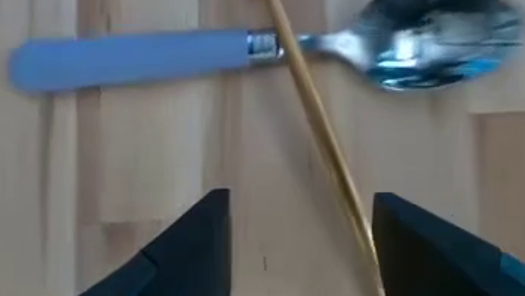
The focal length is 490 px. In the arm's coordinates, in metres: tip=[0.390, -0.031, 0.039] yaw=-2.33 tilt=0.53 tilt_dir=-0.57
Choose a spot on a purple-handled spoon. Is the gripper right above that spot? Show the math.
Purple-handled spoon: at (260, 42)
Going straight down, the gripper lands at: (318, 207)
Offset right in the image ≈ -0.018 m
Offset up in the image ≈ 0.053 m
Image right, in the arm's axes = (cos(yaw), sin(yaw)) = (cos(-2.33), sin(-2.33)) = (-0.688, -0.725)
Image up, in the arm's axes = (-sin(yaw), cos(yaw)) = (0.725, -0.688)
Move = offset right × image right + offset up × image up = -0.018 × (-0.688, -0.725) + 0.053 × (0.725, -0.688) = (0.051, -0.023) m
New position = tip + move = (0.390, -0.031) + (0.051, -0.023) = (0.441, -0.054) m
Distance to move = √(0.051² + (-0.023)²) = 0.056 m
Lined up (within 0.02 m)? 0.056 ≥ 0.02, so no
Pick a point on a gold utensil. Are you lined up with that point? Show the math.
Gold utensil: at (318, 116)
Going straight down, the gripper lands at: (318, 207)
Offset right in the image ≈ 0.000 m
Offset up in the image ≈ 0.029 m
Image right, in the arm's axes = (cos(yaw), sin(yaw)) = (cos(-2.33), sin(-2.33)) = (-0.688, -0.725)
Image up, in the arm's axes = (-sin(yaw), cos(yaw)) = (0.725, -0.688)
Move = offset right × image right + offset up × image up = 0.000 × (-0.688, -0.725) + 0.029 × (0.725, -0.688) = (0.021, -0.020) m
New position = tip + move = (0.390, -0.031) + (0.021, -0.020) = (0.411, -0.051) m
Distance to move = √(0.021² + (-0.020)²) = 0.029 m
Lined up (within 0.02 m)? 0.029 ≥ 0.02, so no
